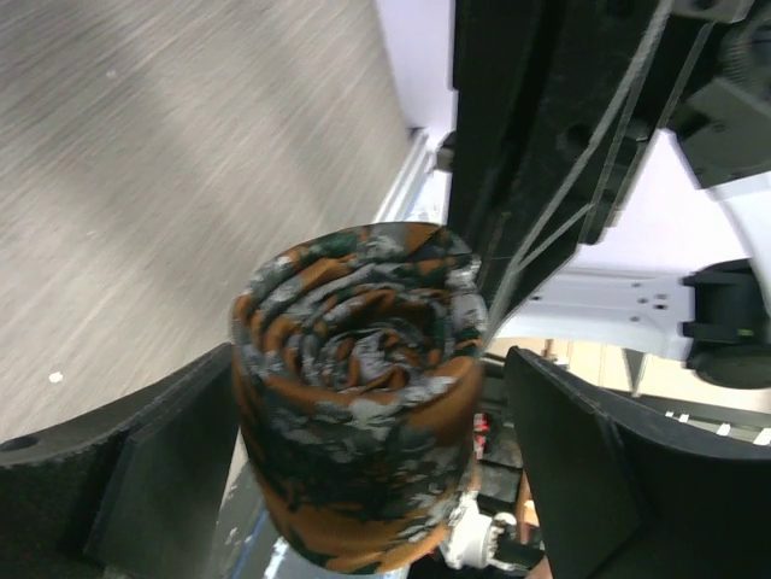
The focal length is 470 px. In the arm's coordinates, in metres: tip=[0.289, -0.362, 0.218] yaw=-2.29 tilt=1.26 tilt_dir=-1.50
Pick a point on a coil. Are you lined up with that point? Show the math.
Coil: at (362, 398)
Spot straight below the gripper: (9, 306)
Gap right in the picture ≈ -0.051 m (measured in the arm's xy plane; from this camera angle, the point appears right of the landing spot)
Gap up in the picture ≈ 0.004 m
Picture right, in the arm's axes = (cos(yaw), sin(yaw)) = (cos(-2.29), sin(-2.29)) = (-0.659, -0.752)
Picture up, in the arm's axes = (-sin(yaw), cos(yaw)) = (0.752, -0.659)
Move = gap right × picture right + gap up × picture up = -0.051 × (-0.659, -0.752) + 0.004 × (0.752, -0.659) = (0.037, 0.036) m
Target = tip + move = (0.289, -0.362) + (0.037, 0.036) = (0.326, -0.326) m
Distance to move = √(0.037² + 0.036²) = 0.052 m
Lined up (within 0.02 m)? 0.052 ≥ 0.02, so no
